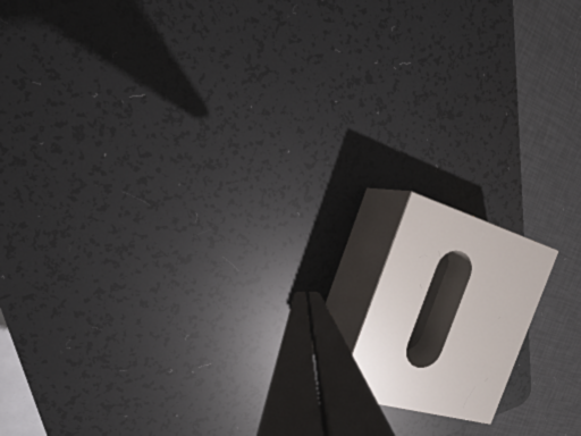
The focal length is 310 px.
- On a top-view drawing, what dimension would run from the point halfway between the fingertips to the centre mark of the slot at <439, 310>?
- 0.104 meters
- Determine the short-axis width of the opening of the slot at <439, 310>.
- 0.026 meters
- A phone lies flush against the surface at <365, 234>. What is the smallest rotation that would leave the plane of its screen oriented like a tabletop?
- 90°
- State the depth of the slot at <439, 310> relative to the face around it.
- 0.020 meters
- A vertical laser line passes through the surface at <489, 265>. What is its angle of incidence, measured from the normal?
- 0°
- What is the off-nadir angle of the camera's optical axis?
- 15°
